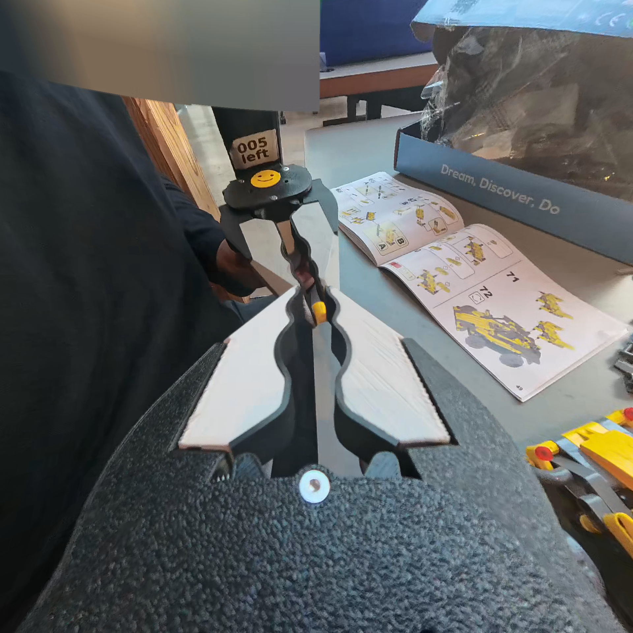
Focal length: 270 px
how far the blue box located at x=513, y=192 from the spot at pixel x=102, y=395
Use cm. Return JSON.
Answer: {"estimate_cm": 44.5}
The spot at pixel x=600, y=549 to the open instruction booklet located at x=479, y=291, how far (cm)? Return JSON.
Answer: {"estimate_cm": 19.2}
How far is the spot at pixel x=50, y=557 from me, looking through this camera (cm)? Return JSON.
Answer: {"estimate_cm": 14.8}
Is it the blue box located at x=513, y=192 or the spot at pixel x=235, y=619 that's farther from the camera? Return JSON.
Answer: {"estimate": "blue box located at x=513, y=192"}
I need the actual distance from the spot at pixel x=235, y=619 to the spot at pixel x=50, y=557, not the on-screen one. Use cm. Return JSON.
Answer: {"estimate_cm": 19.9}
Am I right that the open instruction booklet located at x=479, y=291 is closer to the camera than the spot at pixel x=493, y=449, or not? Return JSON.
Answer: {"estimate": false}
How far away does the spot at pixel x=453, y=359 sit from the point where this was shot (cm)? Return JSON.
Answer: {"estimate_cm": 22.8}
